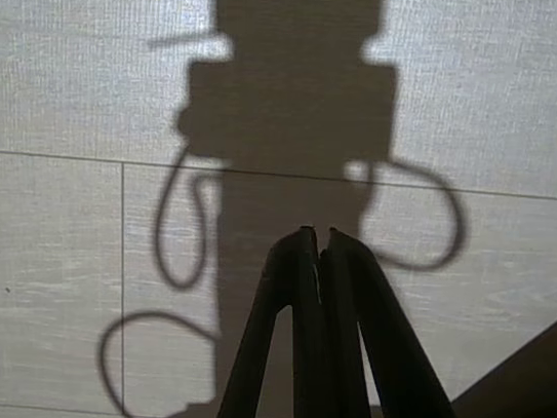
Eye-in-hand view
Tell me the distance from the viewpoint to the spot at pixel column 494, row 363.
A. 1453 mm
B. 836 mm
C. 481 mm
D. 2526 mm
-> C. 481 mm
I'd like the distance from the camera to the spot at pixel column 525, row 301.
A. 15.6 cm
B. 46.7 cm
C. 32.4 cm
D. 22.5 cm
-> B. 46.7 cm
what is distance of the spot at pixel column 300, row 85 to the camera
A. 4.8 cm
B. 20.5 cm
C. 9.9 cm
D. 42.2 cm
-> D. 42.2 cm
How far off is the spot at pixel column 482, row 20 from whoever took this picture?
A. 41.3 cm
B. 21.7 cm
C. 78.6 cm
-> A. 41.3 cm
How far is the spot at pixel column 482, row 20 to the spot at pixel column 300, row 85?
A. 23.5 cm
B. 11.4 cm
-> B. 11.4 cm
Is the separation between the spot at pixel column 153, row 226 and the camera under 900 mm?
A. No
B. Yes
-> B. Yes
